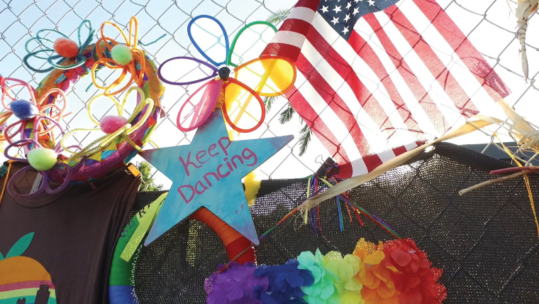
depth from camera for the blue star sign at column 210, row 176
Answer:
I'd estimate 125.3 cm.
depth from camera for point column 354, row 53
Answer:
I'd estimate 126.4 cm.
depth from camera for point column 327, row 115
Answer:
I'd estimate 126.6 cm.
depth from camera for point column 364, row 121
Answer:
I'd estimate 125.7 cm.
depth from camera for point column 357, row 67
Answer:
I'd estimate 126.5 cm.
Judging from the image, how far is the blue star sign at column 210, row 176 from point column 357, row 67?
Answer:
I'd say 34.4 cm.
